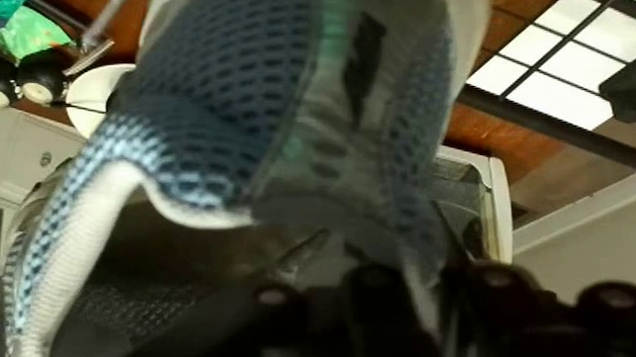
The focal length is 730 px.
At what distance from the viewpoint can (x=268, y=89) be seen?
13.9cm

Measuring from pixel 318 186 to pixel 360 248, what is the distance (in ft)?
0.054

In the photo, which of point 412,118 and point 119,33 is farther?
point 119,33

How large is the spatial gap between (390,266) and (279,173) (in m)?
0.027

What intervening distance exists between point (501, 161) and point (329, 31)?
996 mm

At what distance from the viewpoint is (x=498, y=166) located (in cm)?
107.5

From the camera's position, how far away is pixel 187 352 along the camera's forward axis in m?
0.104

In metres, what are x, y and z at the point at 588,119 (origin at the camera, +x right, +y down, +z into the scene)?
(0.359, -0.080, 1.007)

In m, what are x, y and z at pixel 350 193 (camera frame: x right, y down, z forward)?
(0.006, 0.003, 0.136)

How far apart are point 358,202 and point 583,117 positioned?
93.7cm

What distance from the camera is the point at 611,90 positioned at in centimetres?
92.6

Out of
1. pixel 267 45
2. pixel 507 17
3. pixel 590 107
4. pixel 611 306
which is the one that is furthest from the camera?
pixel 590 107

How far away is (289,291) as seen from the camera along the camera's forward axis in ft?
0.399

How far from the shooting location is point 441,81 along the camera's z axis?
0.533ft

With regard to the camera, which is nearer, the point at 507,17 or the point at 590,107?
the point at 507,17

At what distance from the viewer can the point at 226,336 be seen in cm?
10.8

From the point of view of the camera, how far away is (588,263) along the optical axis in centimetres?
233.6
